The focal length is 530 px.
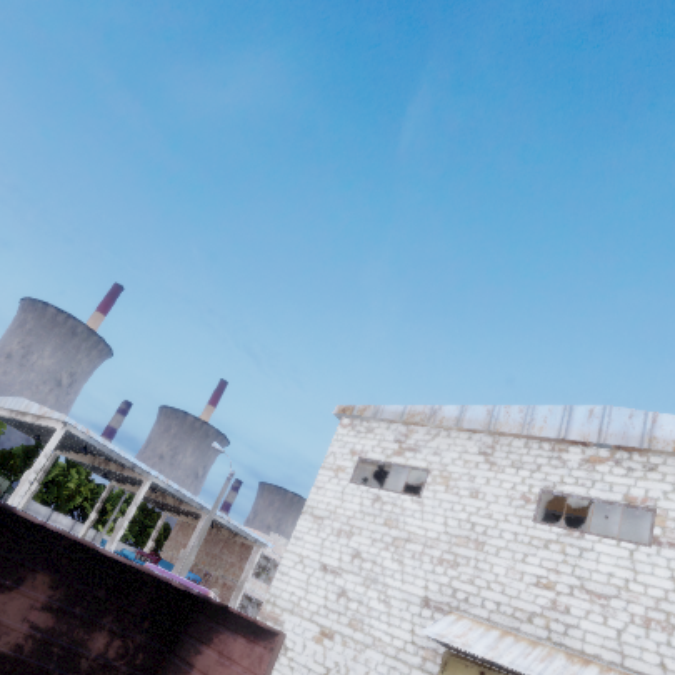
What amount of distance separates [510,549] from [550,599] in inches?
64.2

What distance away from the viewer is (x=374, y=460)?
1905 centimetres

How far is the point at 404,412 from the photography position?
19.4 m

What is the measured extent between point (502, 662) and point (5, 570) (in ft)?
35.4

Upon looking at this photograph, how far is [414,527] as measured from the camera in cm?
1667

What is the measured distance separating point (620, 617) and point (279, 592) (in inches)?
402

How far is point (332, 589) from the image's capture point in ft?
54.5

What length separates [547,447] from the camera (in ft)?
53.5

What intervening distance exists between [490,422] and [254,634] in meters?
10.8

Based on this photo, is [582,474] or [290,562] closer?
[582,474]

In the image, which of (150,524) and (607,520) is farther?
(150,524)

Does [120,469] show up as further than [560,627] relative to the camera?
Yes

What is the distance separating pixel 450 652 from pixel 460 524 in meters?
3.60

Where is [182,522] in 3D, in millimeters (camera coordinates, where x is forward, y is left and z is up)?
(49210, 14991, -18209)

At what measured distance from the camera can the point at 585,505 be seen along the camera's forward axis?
62.7ft

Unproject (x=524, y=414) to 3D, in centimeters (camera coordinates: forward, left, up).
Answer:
(1706, -587, -259)

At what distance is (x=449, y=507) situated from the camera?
16.5 metres

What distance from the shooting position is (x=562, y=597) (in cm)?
1354

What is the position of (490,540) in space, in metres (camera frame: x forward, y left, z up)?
(15.30, -4.44, -6.06)

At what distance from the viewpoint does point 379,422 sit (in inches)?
788

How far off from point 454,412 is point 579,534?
5.46 metres

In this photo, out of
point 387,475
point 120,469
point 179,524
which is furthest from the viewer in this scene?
point 179,524

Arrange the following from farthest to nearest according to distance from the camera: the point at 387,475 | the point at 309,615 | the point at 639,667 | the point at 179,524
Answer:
the point at 179,524 > the point at 387,475 > the point at 309,615 > the point at 639,667
